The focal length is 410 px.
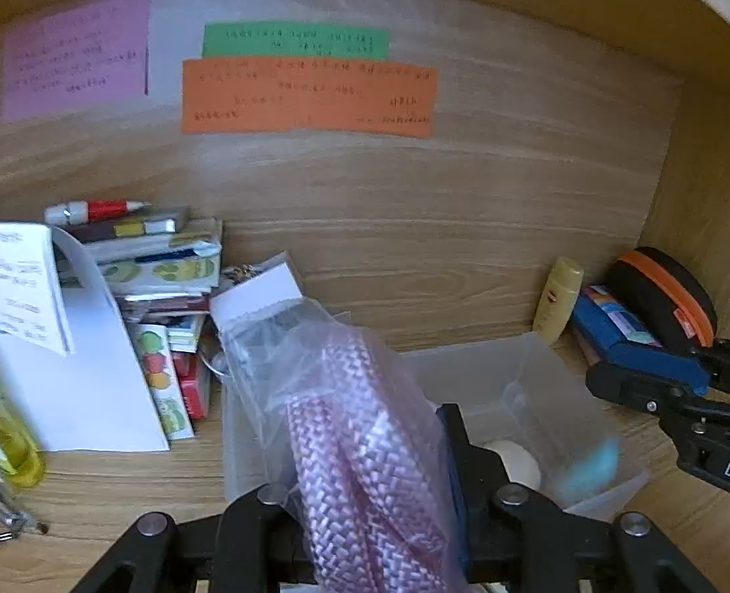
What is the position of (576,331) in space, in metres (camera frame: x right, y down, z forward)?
(0.243, 0.039, 0.424)

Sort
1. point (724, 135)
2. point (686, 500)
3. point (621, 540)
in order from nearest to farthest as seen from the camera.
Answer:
point (621, 540), point (686, 500), point (724, 135)

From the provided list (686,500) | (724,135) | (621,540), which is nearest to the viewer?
(621,540)

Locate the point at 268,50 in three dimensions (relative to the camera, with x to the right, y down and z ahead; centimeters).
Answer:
(-7.7, -19.0, 26.7)

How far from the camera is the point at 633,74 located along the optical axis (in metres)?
0.326

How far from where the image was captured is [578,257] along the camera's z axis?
17.55 inches

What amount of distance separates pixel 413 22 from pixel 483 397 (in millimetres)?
333

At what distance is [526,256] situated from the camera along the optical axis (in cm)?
42.9

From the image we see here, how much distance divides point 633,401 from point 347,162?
0.920 ft

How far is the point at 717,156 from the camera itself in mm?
307

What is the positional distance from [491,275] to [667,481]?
29.0 centimetres

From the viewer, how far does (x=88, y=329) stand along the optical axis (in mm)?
216

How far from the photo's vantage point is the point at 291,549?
0.067 metres

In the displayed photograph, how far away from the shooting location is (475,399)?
0.351m

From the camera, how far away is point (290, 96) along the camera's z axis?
0.961ft

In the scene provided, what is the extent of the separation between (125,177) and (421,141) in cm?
25.8

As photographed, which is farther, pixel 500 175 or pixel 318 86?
pixel 500 175

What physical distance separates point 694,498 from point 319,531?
396 mm

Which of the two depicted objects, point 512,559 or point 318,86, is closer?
point 512,559

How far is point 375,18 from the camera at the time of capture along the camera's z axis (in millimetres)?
268

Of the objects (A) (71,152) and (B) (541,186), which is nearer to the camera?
(A) (71,152)

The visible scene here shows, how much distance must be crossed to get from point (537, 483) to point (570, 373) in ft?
0.308

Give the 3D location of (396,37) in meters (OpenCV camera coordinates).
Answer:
(0.021, -0.210, 0.281)
